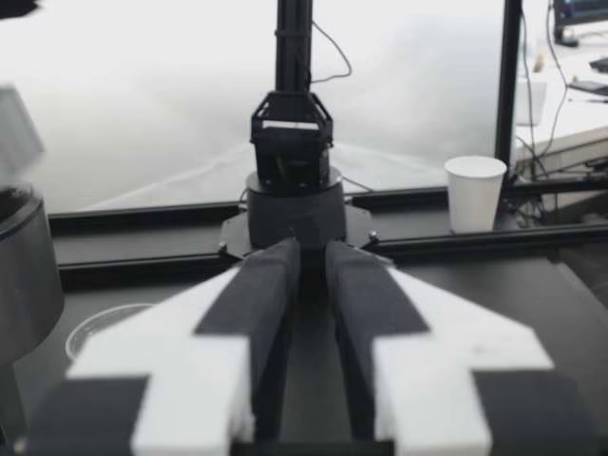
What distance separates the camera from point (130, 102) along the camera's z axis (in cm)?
92.2

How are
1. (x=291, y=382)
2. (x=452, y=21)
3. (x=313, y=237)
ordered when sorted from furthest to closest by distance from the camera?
(x=452, y=21) > (x=313, y=237) > (x=291, y=382)

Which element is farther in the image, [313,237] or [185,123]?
[185,123]

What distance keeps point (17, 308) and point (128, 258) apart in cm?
48.0

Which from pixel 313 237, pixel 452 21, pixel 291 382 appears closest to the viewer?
pixel 291 382

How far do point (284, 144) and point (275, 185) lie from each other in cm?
5.0

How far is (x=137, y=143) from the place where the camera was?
94.9cm

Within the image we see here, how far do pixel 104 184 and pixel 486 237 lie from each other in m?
0.59

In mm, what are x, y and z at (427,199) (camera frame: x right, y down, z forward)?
(150, -37, 869)

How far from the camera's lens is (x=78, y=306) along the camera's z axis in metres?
0.66

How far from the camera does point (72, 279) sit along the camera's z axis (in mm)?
714

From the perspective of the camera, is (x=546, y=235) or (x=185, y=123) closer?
(x=546, y=235)

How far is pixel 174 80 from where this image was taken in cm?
92.9

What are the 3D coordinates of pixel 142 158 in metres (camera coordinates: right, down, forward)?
(-0.286, -0.106, 0.960)

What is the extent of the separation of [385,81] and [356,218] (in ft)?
0.90

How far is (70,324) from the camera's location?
2.073ft

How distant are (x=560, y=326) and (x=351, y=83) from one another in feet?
1.70

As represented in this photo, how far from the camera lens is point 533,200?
87.5 cm

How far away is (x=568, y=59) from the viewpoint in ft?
5.21

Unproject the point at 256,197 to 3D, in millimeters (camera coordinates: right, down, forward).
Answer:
(-76, -32, 694)

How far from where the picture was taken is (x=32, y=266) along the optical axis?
0.27m

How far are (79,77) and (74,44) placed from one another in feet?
0.15

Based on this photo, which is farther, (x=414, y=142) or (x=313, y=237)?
(x=414, y=142)
